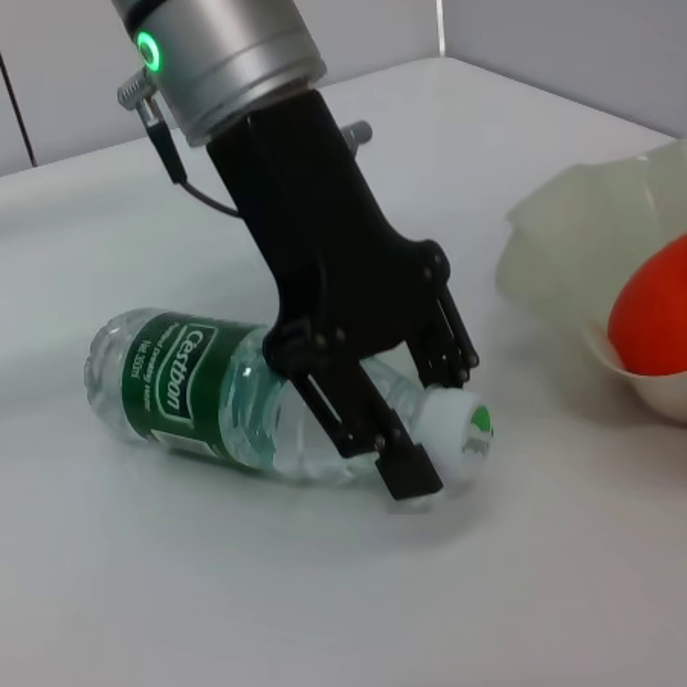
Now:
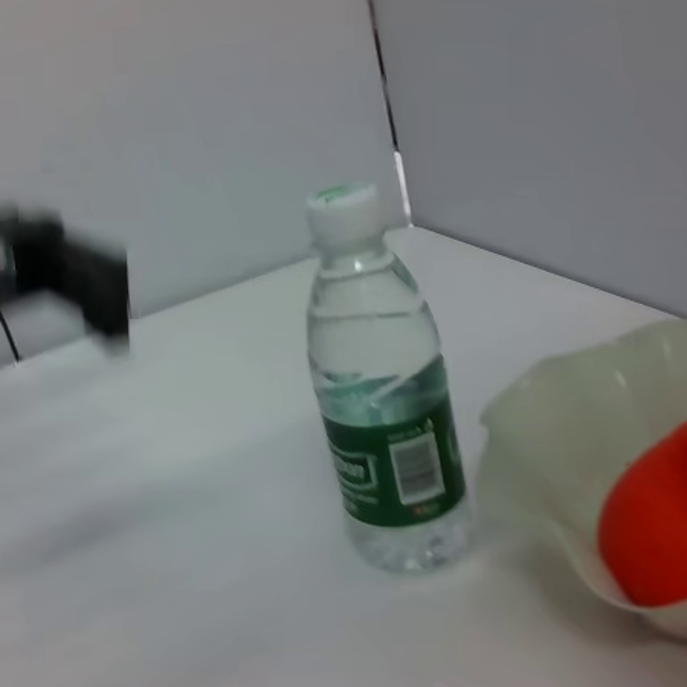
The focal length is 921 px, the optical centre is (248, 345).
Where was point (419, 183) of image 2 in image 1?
[452, 8]
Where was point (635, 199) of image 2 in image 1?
[677, 23]
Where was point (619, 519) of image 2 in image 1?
[631, 307]
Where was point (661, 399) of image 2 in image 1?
[682, 212]
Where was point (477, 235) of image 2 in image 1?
[507, 65]
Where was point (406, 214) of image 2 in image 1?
[440, 47]
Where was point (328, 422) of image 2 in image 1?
hidden
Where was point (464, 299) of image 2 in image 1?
[490, 126]
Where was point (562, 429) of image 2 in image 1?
[582, 234]
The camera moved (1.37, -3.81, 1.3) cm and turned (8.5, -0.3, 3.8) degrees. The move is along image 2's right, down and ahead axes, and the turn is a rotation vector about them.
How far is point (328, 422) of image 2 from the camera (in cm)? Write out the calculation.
Match in image 1: hidden, so can't triangulate
Estimated depth: about 41.9 cm
